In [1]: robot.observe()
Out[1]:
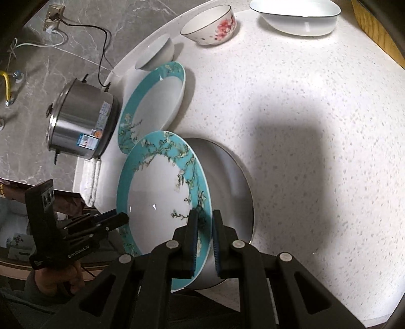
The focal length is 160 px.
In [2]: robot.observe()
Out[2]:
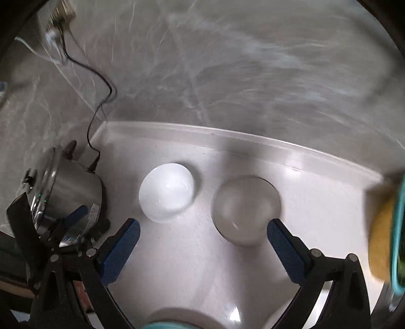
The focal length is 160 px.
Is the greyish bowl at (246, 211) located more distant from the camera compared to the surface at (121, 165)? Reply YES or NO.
NO
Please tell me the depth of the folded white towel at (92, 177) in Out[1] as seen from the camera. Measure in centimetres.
41.8
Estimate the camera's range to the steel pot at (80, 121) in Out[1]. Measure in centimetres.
31.1
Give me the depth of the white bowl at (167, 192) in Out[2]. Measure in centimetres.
34.4
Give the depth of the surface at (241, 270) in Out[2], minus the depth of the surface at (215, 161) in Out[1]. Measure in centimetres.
5.8
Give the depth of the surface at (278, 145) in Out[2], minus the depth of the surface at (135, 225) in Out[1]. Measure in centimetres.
4.4
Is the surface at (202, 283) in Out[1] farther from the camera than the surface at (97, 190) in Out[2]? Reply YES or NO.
NO
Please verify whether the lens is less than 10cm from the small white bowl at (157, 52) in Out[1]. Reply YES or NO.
NO
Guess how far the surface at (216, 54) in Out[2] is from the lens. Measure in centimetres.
14.9
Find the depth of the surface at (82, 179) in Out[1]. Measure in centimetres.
48.9
